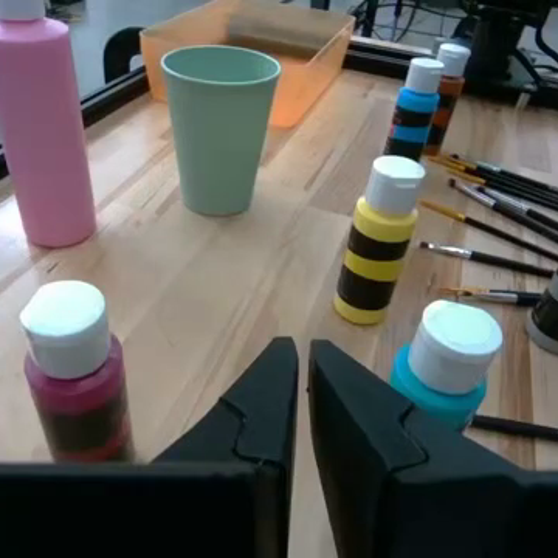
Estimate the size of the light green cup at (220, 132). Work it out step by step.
Real size ~ 12.6 cm
Edge pixels: (220, 45), (220, 214)
Apparent size = 214 - 45 = 169 px
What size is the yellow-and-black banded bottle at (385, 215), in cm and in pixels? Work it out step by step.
Real size ~ 10.1 cm
Edge pixels: (360, 323), (399, 157)
Apparent size = sqrt((399 - 360)**2 + (323 - 157)**2) = 171 px
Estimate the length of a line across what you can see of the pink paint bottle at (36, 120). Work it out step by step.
Real size ~ 4.6 cm
Edge pixels: (1, 130), (79, 110)
Apparent size = sqrt((79 - 1)**2 + (130 - 110)**2) = 81 px
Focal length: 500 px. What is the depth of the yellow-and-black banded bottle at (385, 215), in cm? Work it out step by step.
Distance = focal length * real size / apparent size = 500 * 10.1 / 171 = 29.5 cm
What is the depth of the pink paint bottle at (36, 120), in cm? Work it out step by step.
Distance = focal length * real size / apparent size = 500 * 4.6 / 81 = 28.4 cm
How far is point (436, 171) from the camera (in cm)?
49.6
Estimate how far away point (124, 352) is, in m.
0.275
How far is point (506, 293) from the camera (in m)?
0.343
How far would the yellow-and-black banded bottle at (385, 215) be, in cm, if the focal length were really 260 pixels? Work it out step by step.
Distance = focal length * real size / apparent size = 260 * 10.1 / 171 = 15.4 cm
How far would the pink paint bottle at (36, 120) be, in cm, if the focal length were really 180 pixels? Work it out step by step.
Distance = focal length * real size / apparent size = 180 * 4.6 / 81 = 10.2 cm
